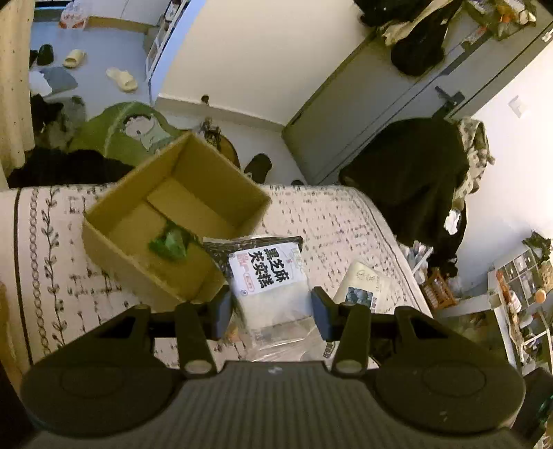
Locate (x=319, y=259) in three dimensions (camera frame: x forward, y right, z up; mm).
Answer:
(483, 86, -56)

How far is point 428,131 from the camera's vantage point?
639 mm

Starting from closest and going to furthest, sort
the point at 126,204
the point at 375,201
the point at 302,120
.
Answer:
the point at 126,204 → the point at 375,201 → the point at 302,120

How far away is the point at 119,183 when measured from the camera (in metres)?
0.223

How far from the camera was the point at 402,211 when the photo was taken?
68.5cm

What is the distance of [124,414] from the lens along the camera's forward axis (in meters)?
0.037

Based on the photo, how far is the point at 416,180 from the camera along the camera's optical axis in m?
0.627

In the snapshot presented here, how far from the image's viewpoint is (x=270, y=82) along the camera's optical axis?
1.269 meters

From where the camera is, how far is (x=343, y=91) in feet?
4.345

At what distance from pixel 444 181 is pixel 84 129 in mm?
1297

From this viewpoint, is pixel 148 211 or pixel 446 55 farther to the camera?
pixel 446 55

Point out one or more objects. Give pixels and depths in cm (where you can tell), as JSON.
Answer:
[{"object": "cardboard box", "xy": [179, 220], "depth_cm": 34.8}, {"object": "patterned bed cover", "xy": [332, 220], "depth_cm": 57.3}, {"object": "white cake packet", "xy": [363, 286]}]

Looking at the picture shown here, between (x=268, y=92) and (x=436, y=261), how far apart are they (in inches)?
48.07

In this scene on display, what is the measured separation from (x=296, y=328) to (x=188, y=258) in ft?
0.769

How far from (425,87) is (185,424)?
4.617 ft

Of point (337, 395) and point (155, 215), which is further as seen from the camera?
point (155, 215)

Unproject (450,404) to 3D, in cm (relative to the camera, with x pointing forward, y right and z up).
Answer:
(3.7, 4.0, -3.9)

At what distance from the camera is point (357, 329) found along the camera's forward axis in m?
0.079
